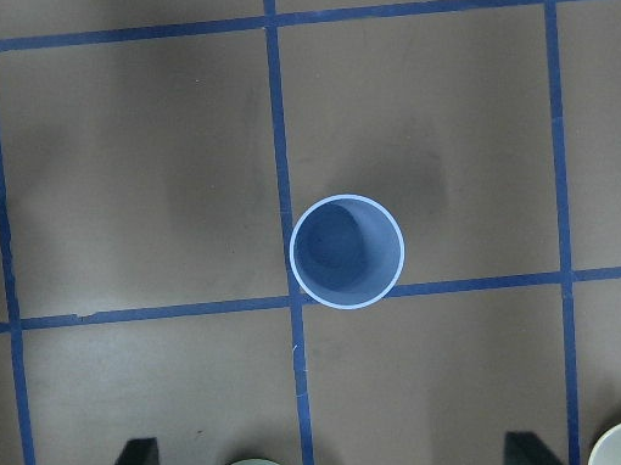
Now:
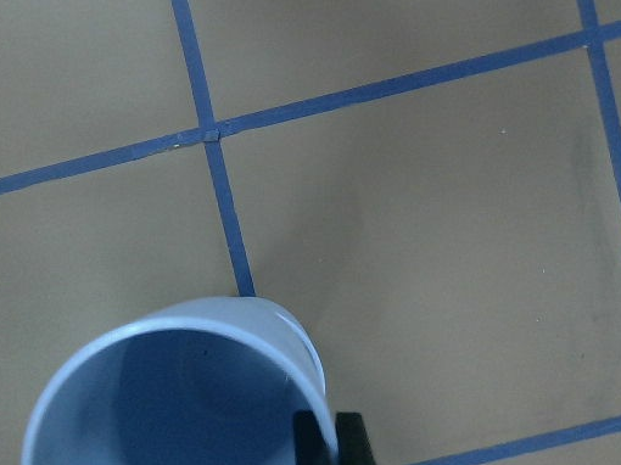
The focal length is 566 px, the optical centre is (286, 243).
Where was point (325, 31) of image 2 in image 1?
out of view
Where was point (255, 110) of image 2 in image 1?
[19, 36]
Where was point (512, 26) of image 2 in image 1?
[213, 4]
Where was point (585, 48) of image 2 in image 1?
[263, 29]
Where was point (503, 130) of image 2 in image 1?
[197, 80]
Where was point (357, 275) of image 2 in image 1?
[79, 169]
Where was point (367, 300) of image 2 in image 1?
[83, 188]
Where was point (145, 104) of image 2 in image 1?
out of view
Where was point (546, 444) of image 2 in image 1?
[199, 311]
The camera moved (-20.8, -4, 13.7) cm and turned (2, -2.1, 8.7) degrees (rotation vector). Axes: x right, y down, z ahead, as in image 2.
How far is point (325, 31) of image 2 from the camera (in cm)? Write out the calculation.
In image 1: out of view, so can't triangulate
Depth by eye ≈ 34.6 cm
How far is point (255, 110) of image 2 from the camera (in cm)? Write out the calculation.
In image 1: (19, 36)
Lens distortion: small
Without the rotation = (19, 36) rotated by (-2, 2.1, -8.7) degrees = (21, 101)
Shift in x = 21 − 255 = -234 px
Pixels from centre = 21 − 286 = -265 px
Depth = (focal length × move right − pixels from centre × move ahead) ÷ shift = (566 × (-20.8) − (-265) × 13.7) ÷ (-234) = (-11772.8 − (-3630.5)) ÷ (-234) = -8142.3 ÷ (-234) = 34.8 cm
